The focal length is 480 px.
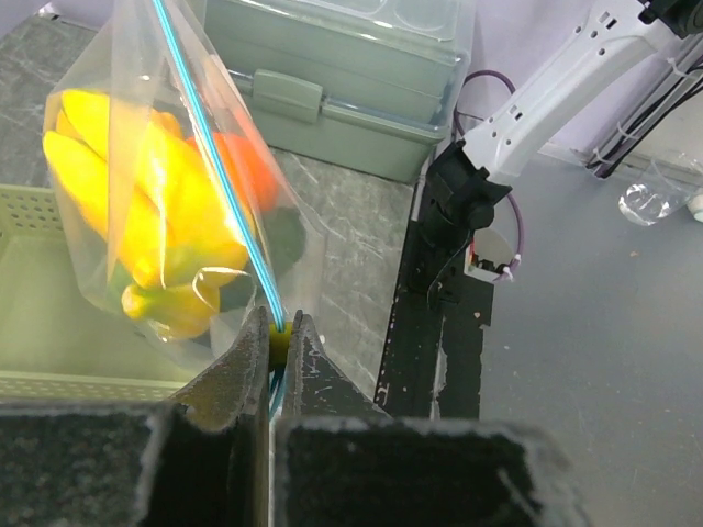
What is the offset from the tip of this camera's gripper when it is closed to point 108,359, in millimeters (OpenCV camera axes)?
(-236, 83, 328)

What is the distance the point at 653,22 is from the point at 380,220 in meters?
0.359

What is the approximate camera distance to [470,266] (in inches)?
25.69

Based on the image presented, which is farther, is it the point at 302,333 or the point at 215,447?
the point at 302,333

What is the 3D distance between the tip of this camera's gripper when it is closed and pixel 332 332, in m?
0.414

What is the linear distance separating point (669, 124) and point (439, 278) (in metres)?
0.539

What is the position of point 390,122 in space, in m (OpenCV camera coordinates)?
(0.049, -0.183, 0.623)

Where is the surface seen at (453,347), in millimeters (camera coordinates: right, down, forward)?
(119, 100, 577)

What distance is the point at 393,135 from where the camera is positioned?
0.640 metres

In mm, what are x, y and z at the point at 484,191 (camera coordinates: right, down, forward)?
(146, -80, 541)

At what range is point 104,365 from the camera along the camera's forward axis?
472 mm

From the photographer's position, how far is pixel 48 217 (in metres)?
0.507

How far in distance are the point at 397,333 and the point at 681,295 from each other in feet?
1.439

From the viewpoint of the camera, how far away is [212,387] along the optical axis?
85 millimetres

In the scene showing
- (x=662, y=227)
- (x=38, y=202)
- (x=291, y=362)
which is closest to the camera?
(x=291, y=362)

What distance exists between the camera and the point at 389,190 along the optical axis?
708 mm

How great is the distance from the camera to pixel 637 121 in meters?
0.760

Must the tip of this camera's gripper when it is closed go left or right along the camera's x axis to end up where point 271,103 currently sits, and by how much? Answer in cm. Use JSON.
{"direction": "left", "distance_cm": 8.5}

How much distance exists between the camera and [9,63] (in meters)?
0.688

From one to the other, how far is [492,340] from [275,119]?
40.8cm

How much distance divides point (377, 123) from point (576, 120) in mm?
384

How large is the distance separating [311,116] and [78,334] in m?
0.386

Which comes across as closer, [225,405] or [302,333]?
[225,405]

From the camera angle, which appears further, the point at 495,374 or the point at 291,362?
the point at 495,374

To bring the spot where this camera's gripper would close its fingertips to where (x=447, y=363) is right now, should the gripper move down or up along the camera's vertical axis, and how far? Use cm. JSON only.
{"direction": "down", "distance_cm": 9.9}

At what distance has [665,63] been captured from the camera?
2.325 ft

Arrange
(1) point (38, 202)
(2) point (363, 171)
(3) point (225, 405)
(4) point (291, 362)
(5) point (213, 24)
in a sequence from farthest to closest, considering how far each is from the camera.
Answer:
(2) point (363, 171), (5) point (213, 24), (1) point (38, 202), (4) point (291, 362), (3) point (225, 405)
